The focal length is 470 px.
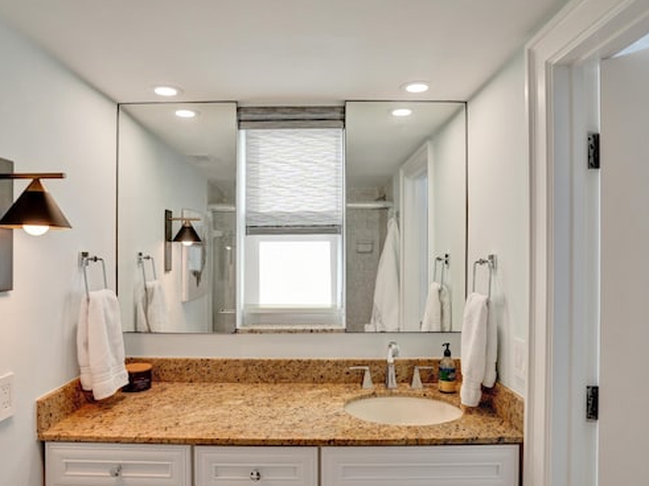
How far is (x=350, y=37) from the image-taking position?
159 centimetres

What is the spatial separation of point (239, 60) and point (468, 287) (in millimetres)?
1389

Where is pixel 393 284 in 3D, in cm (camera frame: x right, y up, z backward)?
(33, -20, -224)

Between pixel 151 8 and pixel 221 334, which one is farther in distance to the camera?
pixel 221 334

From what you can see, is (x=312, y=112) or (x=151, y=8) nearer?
(x=151, y=8)

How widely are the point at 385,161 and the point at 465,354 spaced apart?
37.9 inches

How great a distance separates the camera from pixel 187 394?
2.03 meters

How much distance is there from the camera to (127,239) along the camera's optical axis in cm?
224

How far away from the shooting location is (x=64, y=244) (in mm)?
1780

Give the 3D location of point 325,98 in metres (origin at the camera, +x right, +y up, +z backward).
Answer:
(0.00, 0.66, -2.17)

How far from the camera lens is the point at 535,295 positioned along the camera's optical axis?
1.51 m

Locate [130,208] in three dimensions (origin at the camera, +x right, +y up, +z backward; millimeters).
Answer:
(-942, 168, -2255)

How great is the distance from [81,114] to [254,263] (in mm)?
973

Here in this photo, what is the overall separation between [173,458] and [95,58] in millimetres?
1461

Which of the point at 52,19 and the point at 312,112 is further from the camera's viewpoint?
the point at 312,112

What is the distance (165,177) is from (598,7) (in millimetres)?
1824

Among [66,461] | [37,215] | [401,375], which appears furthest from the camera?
[401,375]

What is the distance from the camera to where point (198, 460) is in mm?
1579

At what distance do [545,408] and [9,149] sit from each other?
6.09 ft

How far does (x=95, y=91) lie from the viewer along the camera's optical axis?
2.04 metres

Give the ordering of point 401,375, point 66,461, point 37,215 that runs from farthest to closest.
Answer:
point 401,375
point 66,461
point 37,215

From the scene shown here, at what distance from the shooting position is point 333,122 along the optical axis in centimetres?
228

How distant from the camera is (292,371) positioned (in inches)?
86.1
